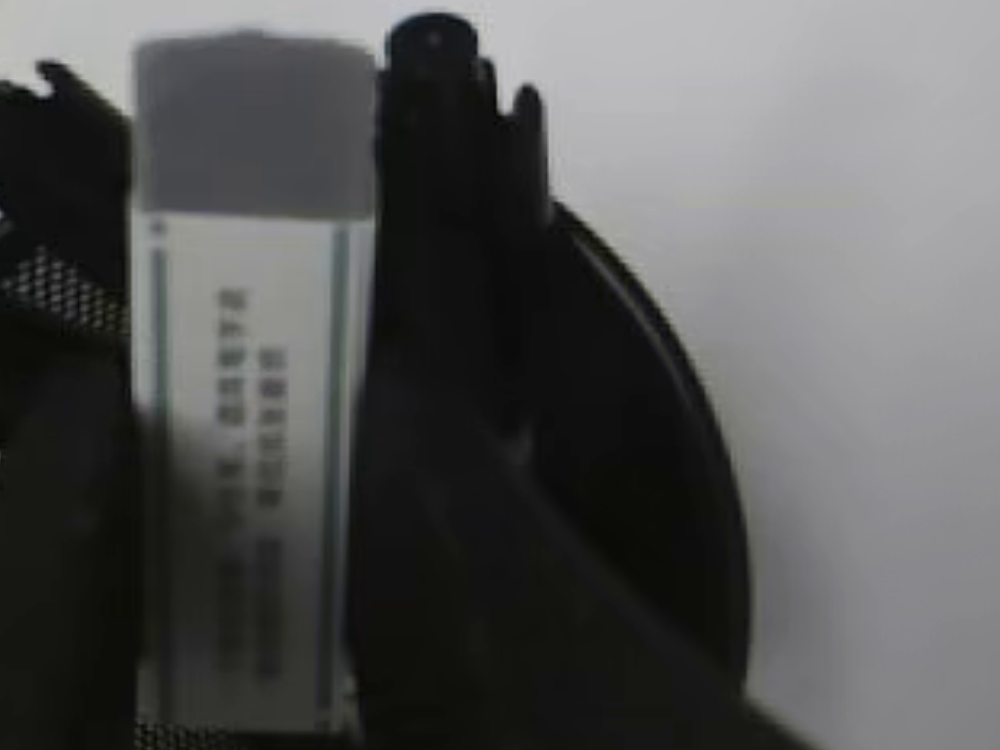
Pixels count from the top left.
the eraser at [254, 431] estimated length = 5.1 centimetres
the eraser at [254, 431] camera depth = 10.6 centimetres
the eraser at [254, 431] width, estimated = 1.5 centimetres
